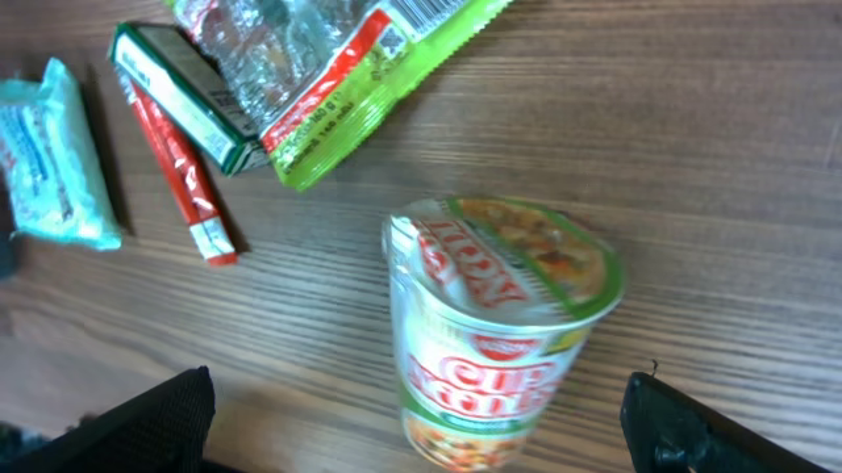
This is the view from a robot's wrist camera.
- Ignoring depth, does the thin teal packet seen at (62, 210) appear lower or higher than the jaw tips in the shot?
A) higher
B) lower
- A) higher
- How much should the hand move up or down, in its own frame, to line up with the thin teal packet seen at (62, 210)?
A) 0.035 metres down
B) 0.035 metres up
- A) 0.035 metres down
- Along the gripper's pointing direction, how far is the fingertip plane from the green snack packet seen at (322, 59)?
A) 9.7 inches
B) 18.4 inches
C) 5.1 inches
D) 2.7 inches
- C) 5.1 inches
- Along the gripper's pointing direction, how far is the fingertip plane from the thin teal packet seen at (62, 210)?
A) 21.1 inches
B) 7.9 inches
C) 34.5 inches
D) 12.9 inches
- B) 7.9 inches
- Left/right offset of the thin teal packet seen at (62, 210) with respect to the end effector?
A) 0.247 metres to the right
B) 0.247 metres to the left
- B) 0.247 metres to the left
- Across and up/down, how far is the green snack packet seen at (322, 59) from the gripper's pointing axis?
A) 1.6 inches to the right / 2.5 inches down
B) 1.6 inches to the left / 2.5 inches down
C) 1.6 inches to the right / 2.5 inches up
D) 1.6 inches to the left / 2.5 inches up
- D) 1.6 inches to the left / 2.5 inches up
